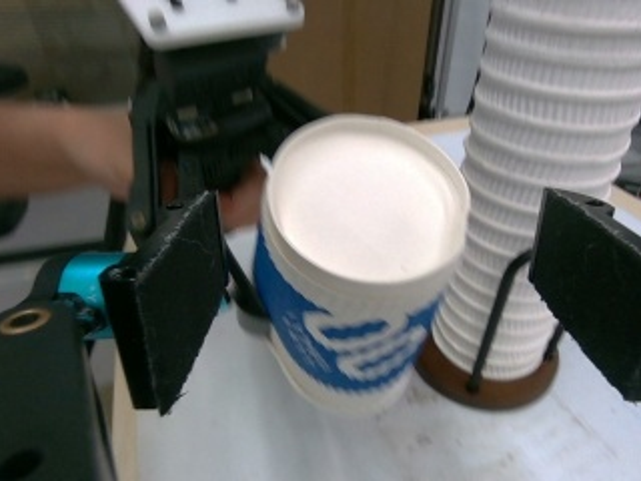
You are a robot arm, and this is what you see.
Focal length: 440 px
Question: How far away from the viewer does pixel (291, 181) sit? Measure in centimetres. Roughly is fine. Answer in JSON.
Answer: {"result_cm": 14}

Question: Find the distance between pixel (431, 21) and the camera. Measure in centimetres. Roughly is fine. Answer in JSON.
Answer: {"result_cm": 190}

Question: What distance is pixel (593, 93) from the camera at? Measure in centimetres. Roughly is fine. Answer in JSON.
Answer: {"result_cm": 17}

